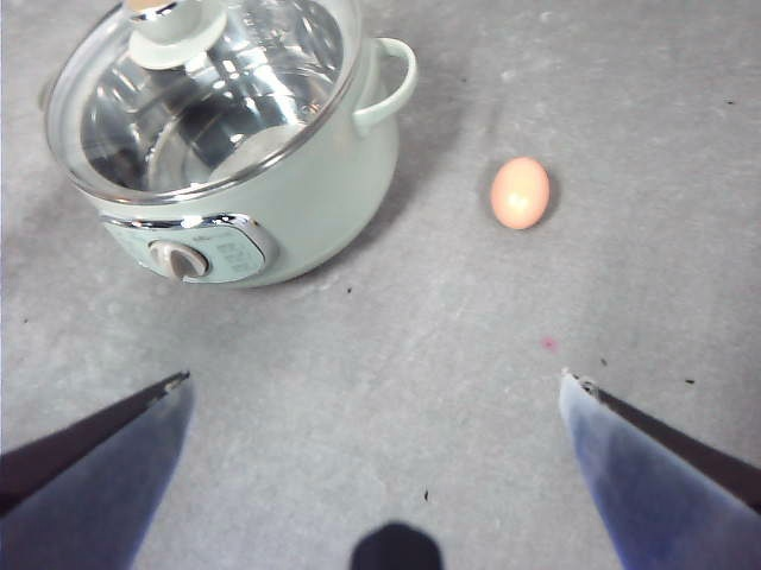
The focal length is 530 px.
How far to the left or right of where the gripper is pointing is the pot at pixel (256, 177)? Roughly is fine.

Left: 8cm

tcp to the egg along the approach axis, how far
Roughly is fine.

28cm

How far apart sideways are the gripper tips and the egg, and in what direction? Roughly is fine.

Right: 10cm

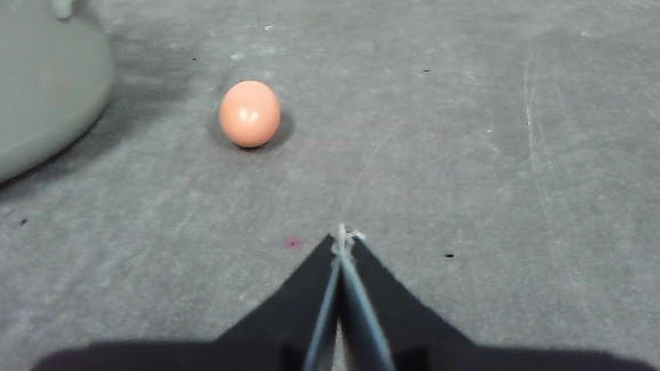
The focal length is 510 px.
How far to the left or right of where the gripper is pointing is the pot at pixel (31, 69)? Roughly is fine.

Left: 18cm

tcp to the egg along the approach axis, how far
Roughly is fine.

22cm

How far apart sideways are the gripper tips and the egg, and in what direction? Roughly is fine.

Left: 7cm

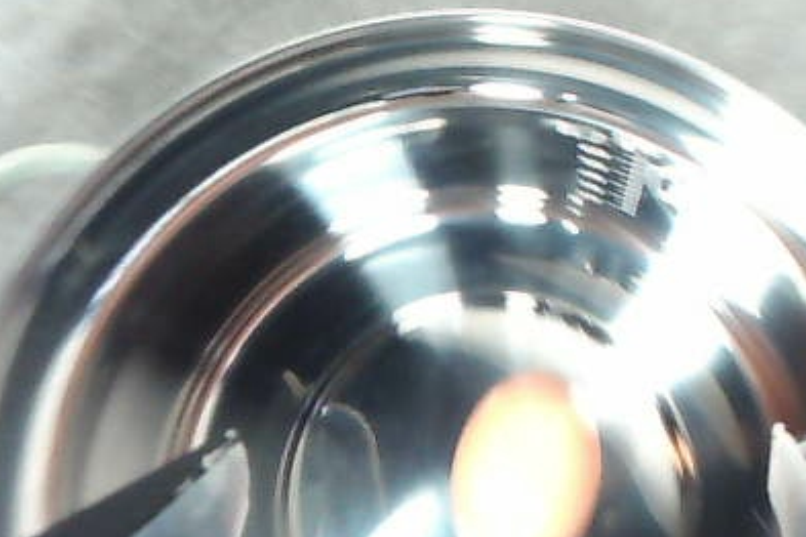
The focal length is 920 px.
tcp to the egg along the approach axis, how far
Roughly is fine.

12cm

